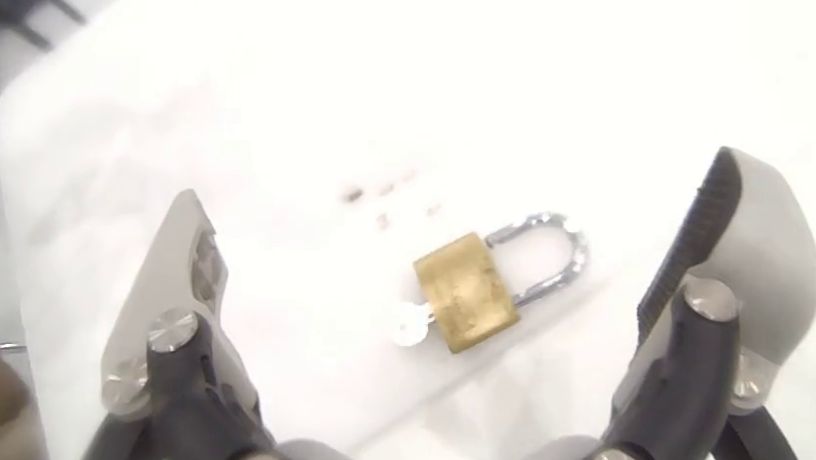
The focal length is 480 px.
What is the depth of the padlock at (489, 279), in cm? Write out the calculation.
Physical span ~ 9.8 cm
Opposite edges: (396, 328), (581, 232)
Apparent span = sqrt((581 - 396)**2 + (328 - 232)**2) = 208 px
Distance = focal length * physical span / apparent span = 480 * 9.8 / 208 = 22.6 cm
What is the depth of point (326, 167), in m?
0.28
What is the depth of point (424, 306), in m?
0.23
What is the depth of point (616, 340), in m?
0.20
